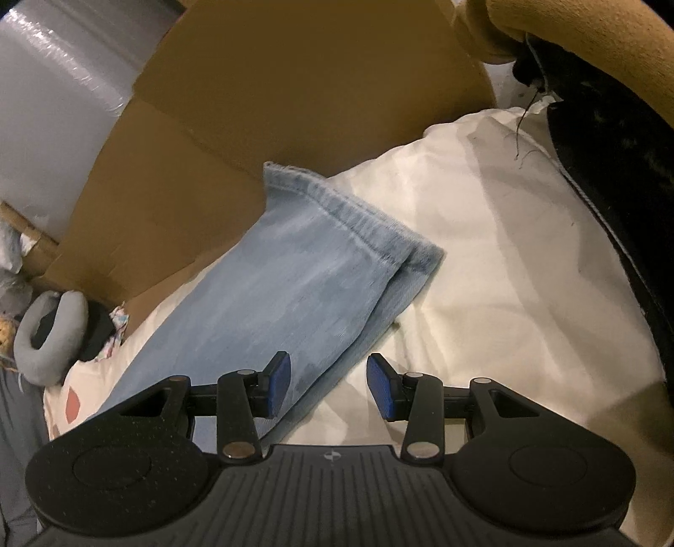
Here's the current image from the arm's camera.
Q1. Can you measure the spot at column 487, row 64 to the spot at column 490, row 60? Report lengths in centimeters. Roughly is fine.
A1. Roughly 8 centimeters.

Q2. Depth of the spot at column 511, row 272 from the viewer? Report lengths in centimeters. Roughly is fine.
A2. Roughly 14 centimeters.

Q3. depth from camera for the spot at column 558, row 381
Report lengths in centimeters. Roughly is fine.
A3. Roughly 10 centimeters.

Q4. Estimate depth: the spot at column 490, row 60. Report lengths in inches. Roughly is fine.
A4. Roughly 5 inches.

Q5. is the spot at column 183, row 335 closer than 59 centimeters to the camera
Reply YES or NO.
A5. YES.

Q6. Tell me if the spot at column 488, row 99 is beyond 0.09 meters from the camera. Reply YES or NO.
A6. YES.

